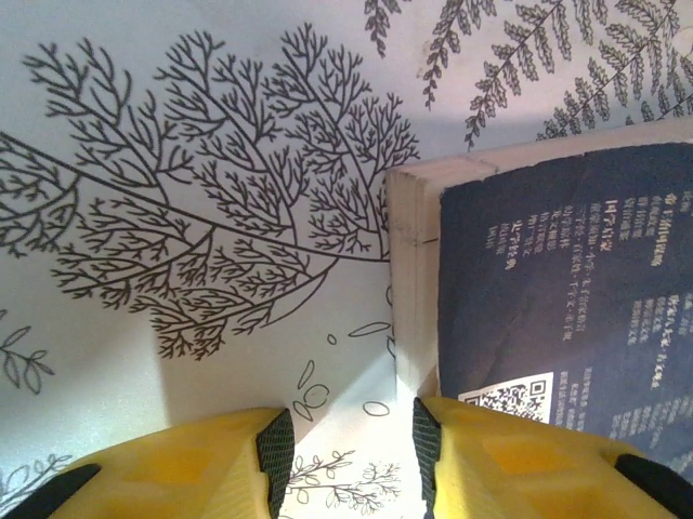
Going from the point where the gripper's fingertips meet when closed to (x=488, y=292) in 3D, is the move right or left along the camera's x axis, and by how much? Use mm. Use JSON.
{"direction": "right", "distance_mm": 25}

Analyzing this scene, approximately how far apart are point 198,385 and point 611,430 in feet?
0.36

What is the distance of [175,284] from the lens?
0.07 m

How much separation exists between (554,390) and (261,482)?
0.07 metres

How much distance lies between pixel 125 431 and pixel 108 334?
21mm

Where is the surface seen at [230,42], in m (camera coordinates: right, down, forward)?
(-0.018, -0.032, 0.061)

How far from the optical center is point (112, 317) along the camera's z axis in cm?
6.9

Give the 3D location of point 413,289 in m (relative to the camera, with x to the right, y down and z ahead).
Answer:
(0.012, 0.006, 0.081)

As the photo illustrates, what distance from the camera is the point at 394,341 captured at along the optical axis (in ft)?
0.31

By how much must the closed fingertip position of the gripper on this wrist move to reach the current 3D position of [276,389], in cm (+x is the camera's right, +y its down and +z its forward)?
(-1.7, -0.8, -0.8)

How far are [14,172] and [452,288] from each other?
70mm

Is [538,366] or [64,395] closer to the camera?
[64,395]

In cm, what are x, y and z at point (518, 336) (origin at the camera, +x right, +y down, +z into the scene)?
(3.6, 1.6, 9.0)

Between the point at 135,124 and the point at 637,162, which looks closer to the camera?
the point at 135,124

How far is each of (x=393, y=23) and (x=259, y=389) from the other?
0.07 metres

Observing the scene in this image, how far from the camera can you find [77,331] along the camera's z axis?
0.07 m

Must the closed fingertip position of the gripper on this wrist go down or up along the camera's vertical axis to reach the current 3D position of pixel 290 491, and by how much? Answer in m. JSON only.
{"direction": "down", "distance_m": 0.020}

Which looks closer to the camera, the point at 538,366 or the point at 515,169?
the point at 515,169

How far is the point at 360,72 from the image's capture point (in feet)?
0.23

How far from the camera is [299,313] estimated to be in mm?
82

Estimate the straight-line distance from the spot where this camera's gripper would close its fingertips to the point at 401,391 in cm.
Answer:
1.2

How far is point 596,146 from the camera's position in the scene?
0.08m

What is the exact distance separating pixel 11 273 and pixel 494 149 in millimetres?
85

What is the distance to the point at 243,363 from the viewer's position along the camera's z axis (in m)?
0.08

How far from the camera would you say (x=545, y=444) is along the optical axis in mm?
69
